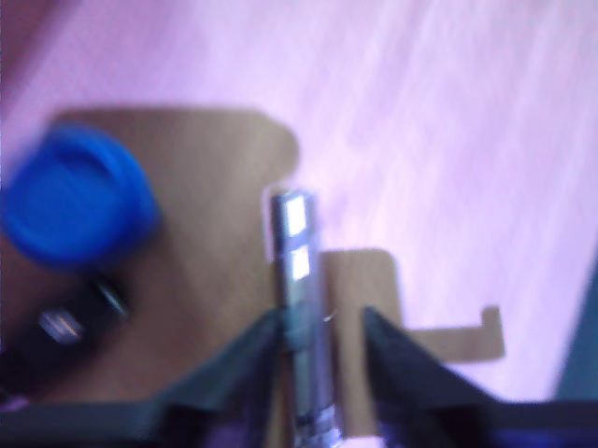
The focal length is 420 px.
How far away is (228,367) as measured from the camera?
0.094 m

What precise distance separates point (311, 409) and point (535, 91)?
147 millimetres

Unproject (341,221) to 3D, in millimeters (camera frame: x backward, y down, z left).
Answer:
(-157, -4, -12)

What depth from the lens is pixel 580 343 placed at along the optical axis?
159 millimetres

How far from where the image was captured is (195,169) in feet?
0.510

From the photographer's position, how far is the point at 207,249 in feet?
0.502

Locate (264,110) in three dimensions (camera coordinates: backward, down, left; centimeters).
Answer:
(-16.0, -4.6, 1.7)

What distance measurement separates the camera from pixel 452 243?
15.9 cm

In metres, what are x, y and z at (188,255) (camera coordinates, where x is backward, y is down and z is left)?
(-0.152, 0.008, 0.044)

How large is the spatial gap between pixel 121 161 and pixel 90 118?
0.181ft

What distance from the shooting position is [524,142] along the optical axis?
0.165 meters

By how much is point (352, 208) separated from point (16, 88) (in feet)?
0.423

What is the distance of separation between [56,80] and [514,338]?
0.194 m

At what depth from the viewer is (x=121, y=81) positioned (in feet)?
0.515

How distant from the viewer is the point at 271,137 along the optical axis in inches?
6.25

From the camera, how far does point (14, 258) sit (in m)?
0.148

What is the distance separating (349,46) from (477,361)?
0.423 ft

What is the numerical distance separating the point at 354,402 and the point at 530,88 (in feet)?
0.455

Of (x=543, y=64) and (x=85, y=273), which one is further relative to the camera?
(x=543, y=64)

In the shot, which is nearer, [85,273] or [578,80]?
[85,273]
